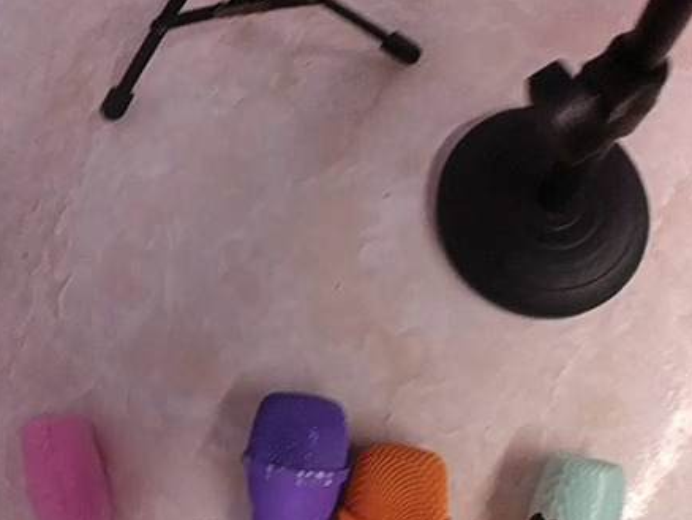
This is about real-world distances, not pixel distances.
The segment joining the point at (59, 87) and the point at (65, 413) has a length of 21.4 cm.
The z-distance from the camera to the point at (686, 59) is 28.8 cm.
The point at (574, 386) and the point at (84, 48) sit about 37.3 cm from each other.
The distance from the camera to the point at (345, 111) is 30.4 cm.
